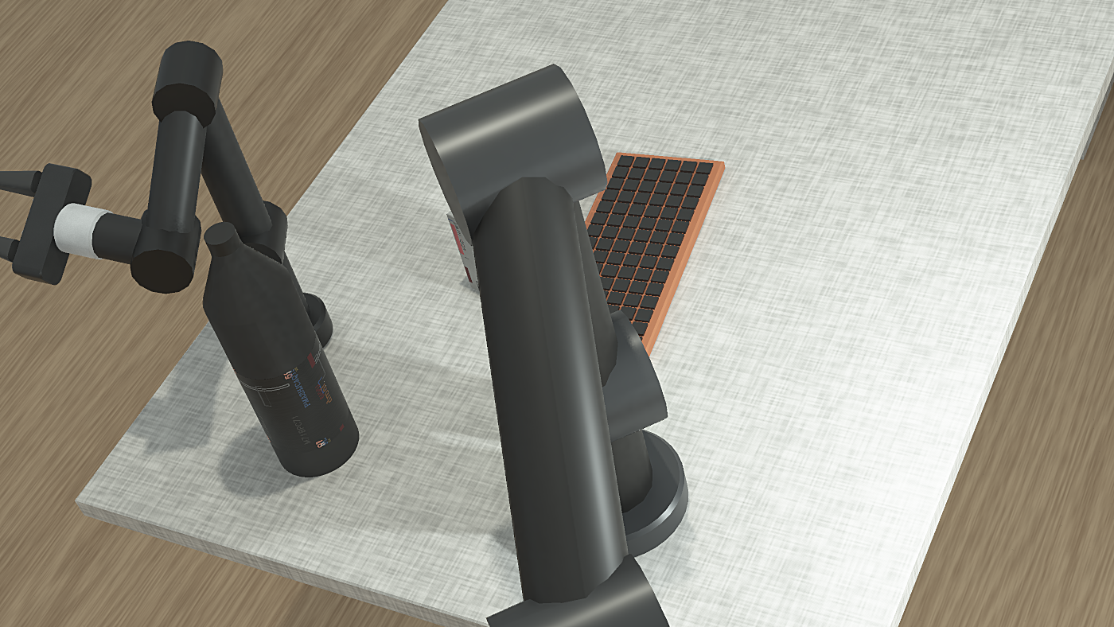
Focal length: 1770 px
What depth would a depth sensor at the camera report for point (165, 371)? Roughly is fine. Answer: Point (165, 371) sits about 3.2 meters away.
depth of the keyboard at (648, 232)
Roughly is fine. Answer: The keyboard at (648, 232) sits about 1.9 meters away.
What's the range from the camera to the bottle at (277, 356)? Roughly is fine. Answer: It's about 1.7 meters away.
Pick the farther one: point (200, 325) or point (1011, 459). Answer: Point (200, 325) is further away.
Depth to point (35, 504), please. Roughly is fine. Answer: Maybe 3.0 meters.
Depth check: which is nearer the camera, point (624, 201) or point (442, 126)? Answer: Point (442, 126).
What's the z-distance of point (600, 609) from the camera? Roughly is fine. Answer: Approximately 1.3 meters.
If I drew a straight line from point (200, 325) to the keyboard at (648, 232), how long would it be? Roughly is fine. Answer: I get 1.5 meters.
